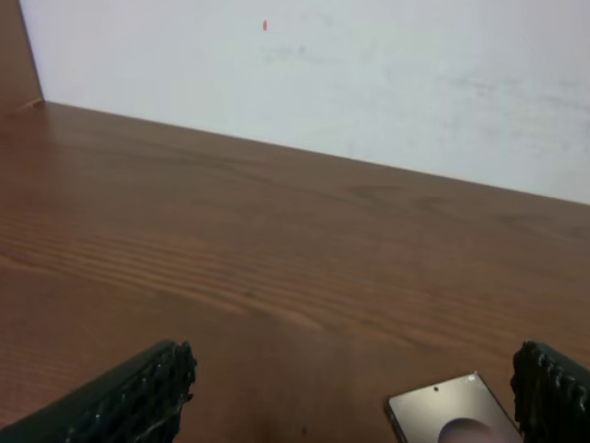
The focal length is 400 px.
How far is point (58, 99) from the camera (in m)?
0.611
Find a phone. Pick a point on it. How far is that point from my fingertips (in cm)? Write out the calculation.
Where the fingertips would meet: at (350, 363), depth ≈ 9.5 cm
Phone: at (448, 412), depth ≈ 26.1 cm
Forward = object depth − fingertip depth = 26.1 − 9.5 = 16.6 cm
Right of the fingertips ≈ 6.2 cm
Down from the fingertips ≈ 9.1 cm
Total distance = √(forward² + right² + down²) = √(16.6² + 6.2² + 9.1²) = 19.9 cm
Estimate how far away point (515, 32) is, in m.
0.505
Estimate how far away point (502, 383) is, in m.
0.300
